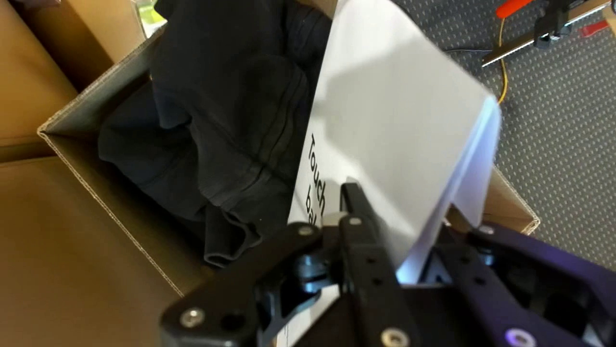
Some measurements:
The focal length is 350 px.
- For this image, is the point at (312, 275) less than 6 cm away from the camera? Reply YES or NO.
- NO
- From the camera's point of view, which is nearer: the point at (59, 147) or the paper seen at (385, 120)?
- The paper seen at (385, 120)
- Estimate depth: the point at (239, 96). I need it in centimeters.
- 32.1 cm
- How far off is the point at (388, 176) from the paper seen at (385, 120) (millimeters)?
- 24 mm
